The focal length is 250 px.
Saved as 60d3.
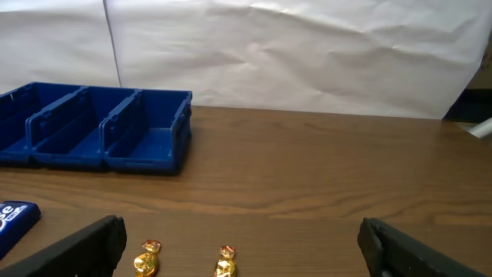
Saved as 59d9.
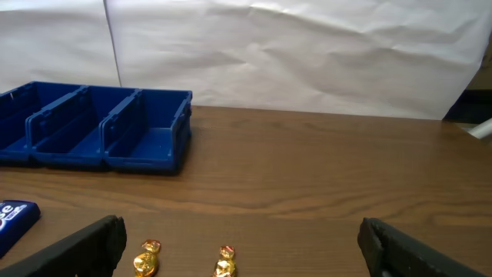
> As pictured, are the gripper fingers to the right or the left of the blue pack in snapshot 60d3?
right
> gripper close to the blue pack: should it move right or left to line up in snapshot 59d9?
left
